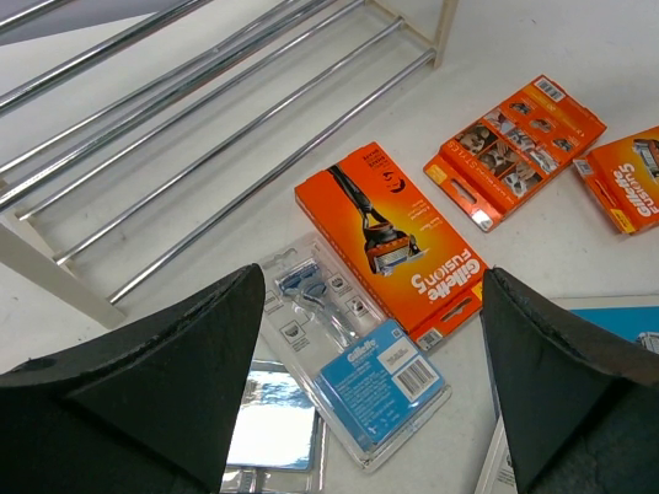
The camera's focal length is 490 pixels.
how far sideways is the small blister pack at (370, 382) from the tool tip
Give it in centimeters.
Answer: That's 1.2 centimeters to the left.
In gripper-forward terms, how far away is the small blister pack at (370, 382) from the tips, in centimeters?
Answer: Estimated 5.9 centimeters.
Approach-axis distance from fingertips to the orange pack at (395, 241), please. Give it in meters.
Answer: It's 0.187 meters.
